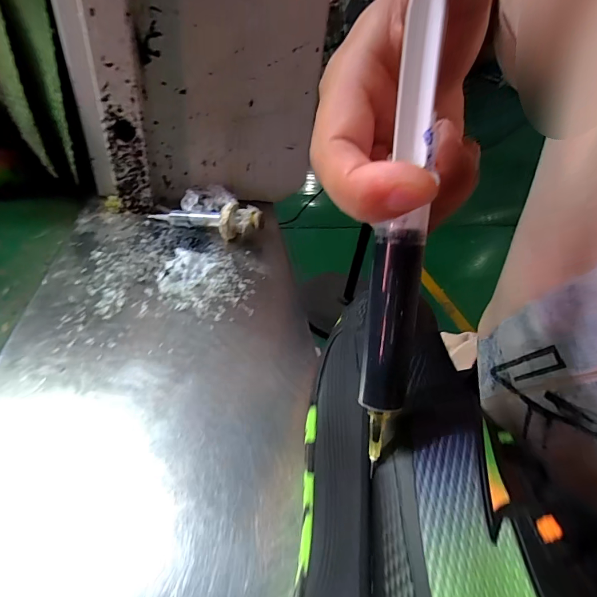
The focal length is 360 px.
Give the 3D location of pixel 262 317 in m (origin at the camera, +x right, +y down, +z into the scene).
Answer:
(-0.033, 0.017, 0.330)

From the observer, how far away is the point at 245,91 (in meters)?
0.429

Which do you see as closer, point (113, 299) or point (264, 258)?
point (113, 299)

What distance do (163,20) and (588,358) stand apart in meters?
0.458

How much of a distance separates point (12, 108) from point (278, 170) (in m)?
0.308

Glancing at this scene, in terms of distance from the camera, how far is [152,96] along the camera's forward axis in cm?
40.7

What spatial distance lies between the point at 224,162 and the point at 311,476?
41.7 cm

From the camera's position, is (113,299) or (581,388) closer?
(581,388)

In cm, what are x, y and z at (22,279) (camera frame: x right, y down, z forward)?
(-28.0, -1.9, 36.9)

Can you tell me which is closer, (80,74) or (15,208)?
(80,74)

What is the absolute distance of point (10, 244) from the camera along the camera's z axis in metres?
0.413

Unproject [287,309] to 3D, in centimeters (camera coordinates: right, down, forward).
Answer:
(-1.0, 1.0, 34.2)

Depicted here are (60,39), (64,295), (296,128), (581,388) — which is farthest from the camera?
(296,128)

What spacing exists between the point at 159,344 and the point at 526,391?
0.262 meters

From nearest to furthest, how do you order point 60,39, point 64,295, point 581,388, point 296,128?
point 581,388, point 64,295, point 60,39, point 296,128

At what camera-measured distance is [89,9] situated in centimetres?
32.2

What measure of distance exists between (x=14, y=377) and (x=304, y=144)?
15.53 inches

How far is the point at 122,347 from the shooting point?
0.282m

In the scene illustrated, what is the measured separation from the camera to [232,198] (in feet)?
1.518

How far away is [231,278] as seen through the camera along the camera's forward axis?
368 millimetres

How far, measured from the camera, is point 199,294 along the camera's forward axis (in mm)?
342

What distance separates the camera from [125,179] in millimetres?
420

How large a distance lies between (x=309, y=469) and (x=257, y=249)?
30.5 centimetres
